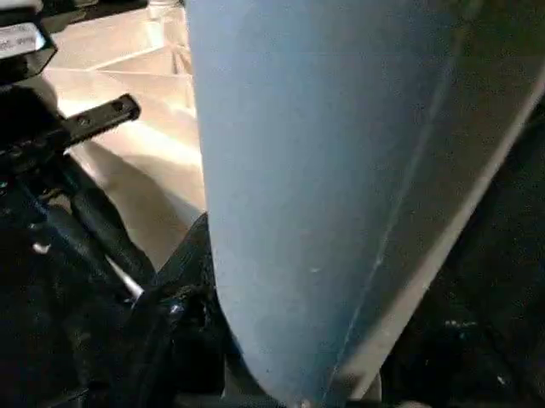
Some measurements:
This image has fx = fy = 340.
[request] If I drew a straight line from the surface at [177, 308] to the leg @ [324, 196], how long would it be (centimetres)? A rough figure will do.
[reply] 4 centimetres
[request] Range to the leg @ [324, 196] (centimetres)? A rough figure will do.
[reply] 5 centimetres
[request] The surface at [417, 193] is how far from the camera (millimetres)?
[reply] 49 millimetres
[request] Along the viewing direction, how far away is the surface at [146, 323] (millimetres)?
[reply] 64 millimetres
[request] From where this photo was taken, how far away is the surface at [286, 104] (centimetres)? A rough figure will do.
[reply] 4 centimetres
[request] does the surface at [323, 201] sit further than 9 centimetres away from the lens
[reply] Nope
